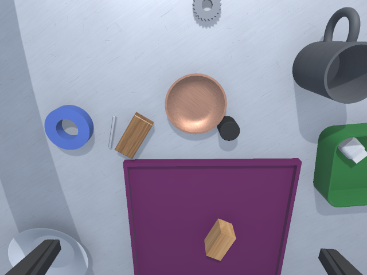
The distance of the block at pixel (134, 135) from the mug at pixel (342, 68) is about 31 cm.
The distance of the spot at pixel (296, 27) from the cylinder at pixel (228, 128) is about 16 cm.
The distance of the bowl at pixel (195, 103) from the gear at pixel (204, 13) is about 12 cm.
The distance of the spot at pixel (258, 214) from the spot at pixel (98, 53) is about 37 cm.
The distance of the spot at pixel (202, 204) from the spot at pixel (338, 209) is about 25 cm.
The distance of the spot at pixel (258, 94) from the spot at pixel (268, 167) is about 12 cm.
